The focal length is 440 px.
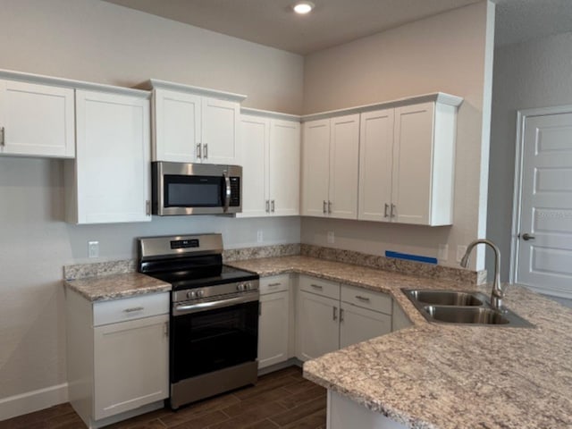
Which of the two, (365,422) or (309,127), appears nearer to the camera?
(365,422)

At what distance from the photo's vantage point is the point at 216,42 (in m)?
3.77

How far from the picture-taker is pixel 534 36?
12.2ft

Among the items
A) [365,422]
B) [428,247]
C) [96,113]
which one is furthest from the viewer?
[428,247]

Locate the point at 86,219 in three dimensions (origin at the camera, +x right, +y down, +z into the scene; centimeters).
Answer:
(-129, 3, 282)

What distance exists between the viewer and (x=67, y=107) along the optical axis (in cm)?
270

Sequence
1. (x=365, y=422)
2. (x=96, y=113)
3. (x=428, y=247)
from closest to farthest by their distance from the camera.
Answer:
(x=365, y=422)
(x=96, y=113)
(x=428, y=247)

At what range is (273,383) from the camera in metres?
3.44

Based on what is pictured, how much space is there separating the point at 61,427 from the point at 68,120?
1.95 meters

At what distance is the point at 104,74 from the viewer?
10.3ft

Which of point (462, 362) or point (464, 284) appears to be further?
point (464, 284)

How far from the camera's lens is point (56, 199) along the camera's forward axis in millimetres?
2980

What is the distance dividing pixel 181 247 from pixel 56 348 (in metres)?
1.12

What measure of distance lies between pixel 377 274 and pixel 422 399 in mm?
2092

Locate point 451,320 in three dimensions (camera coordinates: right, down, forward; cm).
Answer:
(95, 60, 248)

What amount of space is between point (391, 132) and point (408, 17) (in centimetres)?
92

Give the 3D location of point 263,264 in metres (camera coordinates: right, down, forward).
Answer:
(-0.20, 0.43, 3.74)

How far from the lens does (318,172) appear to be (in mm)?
3879

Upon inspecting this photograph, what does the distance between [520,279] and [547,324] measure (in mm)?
2110

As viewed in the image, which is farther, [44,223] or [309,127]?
[309,127]

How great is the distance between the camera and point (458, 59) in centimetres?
317

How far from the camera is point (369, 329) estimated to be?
10.3 feet

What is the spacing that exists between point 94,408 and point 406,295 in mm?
2054
